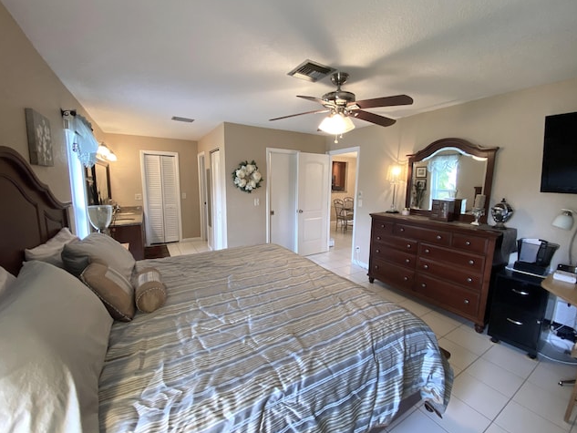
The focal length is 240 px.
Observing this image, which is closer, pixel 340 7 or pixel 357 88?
pixel 340 7

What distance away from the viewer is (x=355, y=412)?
1109mm

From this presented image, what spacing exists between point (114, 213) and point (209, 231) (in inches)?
69.5

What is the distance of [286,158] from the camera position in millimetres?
4490

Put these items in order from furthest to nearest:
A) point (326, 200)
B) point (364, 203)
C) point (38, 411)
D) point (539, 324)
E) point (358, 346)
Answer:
1. point (326, 200)
2. point (364, 203)
3. point (539, 324)
4. point (358, 346)
5. point (38, 411)

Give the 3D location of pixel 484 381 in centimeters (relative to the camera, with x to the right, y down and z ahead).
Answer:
(150, 126, 188)

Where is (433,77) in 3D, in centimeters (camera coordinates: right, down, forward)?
(128, -124, 217)

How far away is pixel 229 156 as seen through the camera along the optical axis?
12.5ft

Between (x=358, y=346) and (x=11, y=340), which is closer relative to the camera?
(x=11, y=340)

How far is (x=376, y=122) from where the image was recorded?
2.34 metres

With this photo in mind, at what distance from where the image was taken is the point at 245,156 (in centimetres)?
394

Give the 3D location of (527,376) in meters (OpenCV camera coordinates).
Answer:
(1.88, 1.26, 1.93)

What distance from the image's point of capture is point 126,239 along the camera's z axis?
140 inches

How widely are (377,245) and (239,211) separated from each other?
7.20 ft

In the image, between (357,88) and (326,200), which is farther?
(326,200)

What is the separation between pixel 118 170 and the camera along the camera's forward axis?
16.2 ft

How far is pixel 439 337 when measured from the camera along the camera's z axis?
7.86ft

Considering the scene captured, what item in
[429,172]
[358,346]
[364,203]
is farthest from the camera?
[364,203]

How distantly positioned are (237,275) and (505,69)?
2777 mm

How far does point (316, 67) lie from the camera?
6.41 ft

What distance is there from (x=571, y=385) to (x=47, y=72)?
15.7 ft

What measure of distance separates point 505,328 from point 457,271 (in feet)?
1.98

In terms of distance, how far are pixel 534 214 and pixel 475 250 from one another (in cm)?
65
